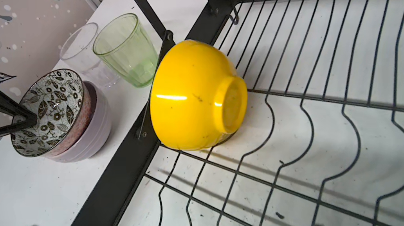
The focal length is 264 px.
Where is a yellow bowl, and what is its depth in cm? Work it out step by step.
Position in the image: (190, 101)
Edge pixels: (189, 150), (209, 44)
Apparent size = sqrt((209 - 189)**2 + (150 - 44)**2) = 108 px
Real size ~ 9.7 cm
Distance from the camera = focal length * real size / apparent size = 264 * 9.7 / 108 = 23.7 cm
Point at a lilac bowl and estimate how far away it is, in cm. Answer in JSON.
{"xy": [96, 129], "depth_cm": 36.0}
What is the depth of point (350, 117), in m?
0.24
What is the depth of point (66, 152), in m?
0.35
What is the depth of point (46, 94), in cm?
39.2
